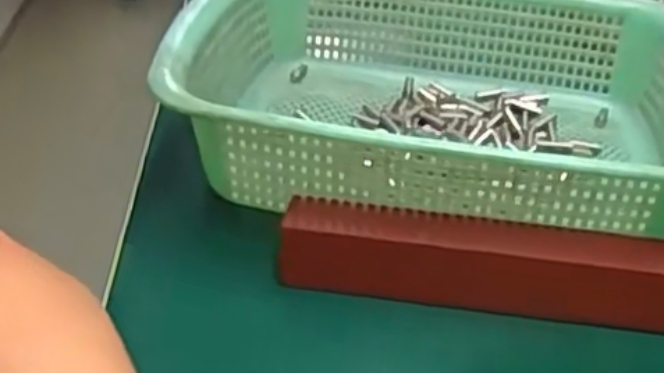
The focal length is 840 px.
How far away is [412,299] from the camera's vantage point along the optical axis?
1.336 feet

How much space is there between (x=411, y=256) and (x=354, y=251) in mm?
27

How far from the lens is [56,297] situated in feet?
1.128

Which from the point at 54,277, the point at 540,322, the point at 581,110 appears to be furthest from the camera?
the point at 581,110

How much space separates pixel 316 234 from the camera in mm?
390

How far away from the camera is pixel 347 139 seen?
38.0 centimetres

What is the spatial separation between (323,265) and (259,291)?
37 millimetres

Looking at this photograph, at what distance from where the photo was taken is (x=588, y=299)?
38.8 cm

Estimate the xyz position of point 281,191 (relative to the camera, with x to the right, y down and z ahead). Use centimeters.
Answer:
(-2.4, 0.3, 42.0)

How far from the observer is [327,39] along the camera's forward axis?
573mm

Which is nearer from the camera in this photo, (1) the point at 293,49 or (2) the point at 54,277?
(2) the point at 54,277

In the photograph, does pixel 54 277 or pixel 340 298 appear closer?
pixel 54 277

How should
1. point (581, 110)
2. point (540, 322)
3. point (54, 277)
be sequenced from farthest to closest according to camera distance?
point (581, 110), point (540, 322), point (54, 277)

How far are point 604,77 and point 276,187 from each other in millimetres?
260

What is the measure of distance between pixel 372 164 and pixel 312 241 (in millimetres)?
46

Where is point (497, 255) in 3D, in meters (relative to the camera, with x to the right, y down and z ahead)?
(0.077, 0.032, 0.382)

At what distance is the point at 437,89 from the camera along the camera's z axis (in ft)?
1.814

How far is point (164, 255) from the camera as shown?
0.422 meters

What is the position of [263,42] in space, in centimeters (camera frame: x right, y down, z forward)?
(-4.3, -9.3, 54.5)

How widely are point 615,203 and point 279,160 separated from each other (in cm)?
16.2

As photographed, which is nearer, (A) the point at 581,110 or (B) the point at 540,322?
(B) the point at 540,322

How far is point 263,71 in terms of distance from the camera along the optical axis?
0.560 m

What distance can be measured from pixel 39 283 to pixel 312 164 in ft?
0.427
